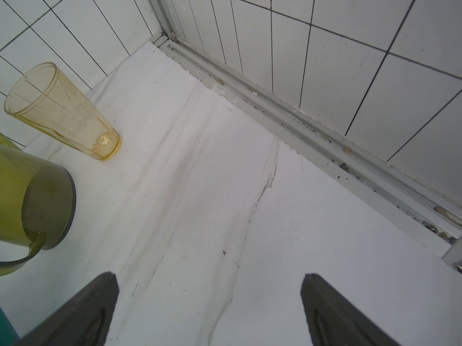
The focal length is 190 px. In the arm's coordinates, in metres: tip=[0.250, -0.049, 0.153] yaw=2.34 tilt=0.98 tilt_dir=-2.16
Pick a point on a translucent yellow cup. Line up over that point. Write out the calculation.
Translucent yellow cup: pixel (46, 102)
Spot straight below the gripper: (249, 283)
Offset right in the image: about -0.216 m
Offset up in the image: about 0.181 m
Image right, in the arm's axes = (cos(yaw), sin(yaw)) = (cos(2.34), sin(2.34)) = (-0.696, 0.718)
Image up, in the arm's axes = (-sin(yaw), cos(yaw)) = (-0.718, -0.696)
Move = offset right * image right + offset up * image up = -0.216 * (-0.696, 0.718) + 0.181 * (-0.718, -0.696) = (0.020, -0.281) m
Goal = tip + move = (0.250, -0.049) + (0.020, -0.281) = (0.270, -0.330) m
Distance to move = sqrt(0.020^2 + (-0.281)^2) = 0.282 m
Lined up before moving (within 0.02 m)? 0.282 >= 0.02, so no
